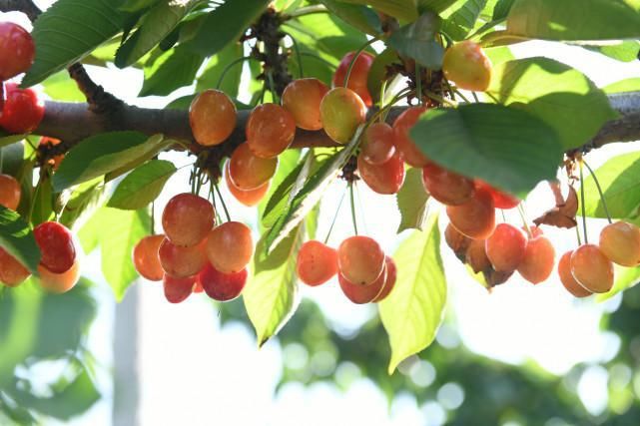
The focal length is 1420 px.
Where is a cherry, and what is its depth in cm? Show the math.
Location: (406, 139)
Edge pixels: (405, 110), (412, 166)
Span in pixels = sqrt((412 - 405)^2 + (166 - 110)^2) = 56 px
Real span: about 2.0 cm
Depth = focal length * real span / span in pixels = 1420 * 2.0 / 56 = 50.7 cm
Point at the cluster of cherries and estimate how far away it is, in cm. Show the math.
Location: (196, 251)
Edge pixels: (141, 239), (248, 263)
Span in pixels = sqrt((248 - 141)^2 + (263 - 239)^2) = 110 px
Real span: about 4.5 cm
Depth = focal length * real span / span in pixels = 1420 * 4.5 / 110 = 58.1 cm
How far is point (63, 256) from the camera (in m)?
0.57
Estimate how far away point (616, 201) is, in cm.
64.4
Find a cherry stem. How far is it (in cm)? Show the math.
Location: (582, 205)
Edge pixels: (580, 161), (585, 243)
Span in pixels = sqrt((585 - 580)^2 + (243 - 161)^2) = 82 px
Real span: about 3.6 cm
Depth = focal length * real span / span in pixels = 1420 * 3.6 / 82 = 62.3 cm
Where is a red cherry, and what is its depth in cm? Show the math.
Location: (355, 75)
Edge pixels: (349, 52), (367, 106)
Span in pixels = sqrt((367 - 349)^2 + (106 - 52)^2) = 57 px
Real span: about 2.4 cm
Depth = focal length * real span / span in pixels = 1420 * 2.4 / 57 = 59.8 cm
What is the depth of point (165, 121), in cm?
61.0
